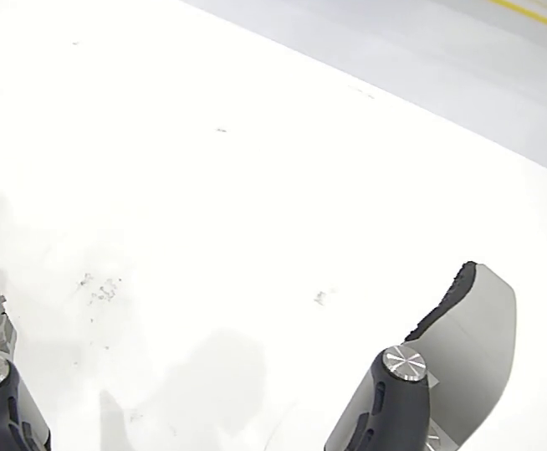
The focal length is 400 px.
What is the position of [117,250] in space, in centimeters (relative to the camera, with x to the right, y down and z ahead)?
(-10.7, 1.8, 24.8)

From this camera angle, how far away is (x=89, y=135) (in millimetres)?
301

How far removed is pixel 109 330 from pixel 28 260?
0.236 ft

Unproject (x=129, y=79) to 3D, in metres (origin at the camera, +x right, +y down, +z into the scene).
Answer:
(-0.135, -0.129, 0.349)

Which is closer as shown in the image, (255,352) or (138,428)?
(138,428)

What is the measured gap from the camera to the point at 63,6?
40.2 cm

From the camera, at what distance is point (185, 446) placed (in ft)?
0.63

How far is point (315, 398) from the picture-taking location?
22.1cm

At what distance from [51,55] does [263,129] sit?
212mm

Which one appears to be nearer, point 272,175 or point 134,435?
point 134,435

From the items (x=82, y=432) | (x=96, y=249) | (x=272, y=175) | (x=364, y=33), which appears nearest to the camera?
(x=82, y=432)

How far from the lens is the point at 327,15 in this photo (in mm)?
1822

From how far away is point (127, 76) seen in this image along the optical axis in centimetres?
35.1

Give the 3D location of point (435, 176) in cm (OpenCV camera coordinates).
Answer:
(12.4, -3.6, 34.8)

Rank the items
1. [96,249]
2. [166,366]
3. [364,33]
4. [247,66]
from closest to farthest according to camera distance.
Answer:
[166,366] → [96,249] → [247,66] → [364,33]

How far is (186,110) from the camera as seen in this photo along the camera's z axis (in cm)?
33.9

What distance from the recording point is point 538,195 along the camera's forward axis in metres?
0.36

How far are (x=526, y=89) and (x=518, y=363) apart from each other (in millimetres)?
1828

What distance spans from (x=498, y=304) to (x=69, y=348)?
0.21 metres

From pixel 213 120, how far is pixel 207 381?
21.5 centimetres

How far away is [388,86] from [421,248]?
1418 millimetres

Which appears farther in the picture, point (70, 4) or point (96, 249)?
point (70, 4)

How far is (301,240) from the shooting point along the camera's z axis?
283 mm
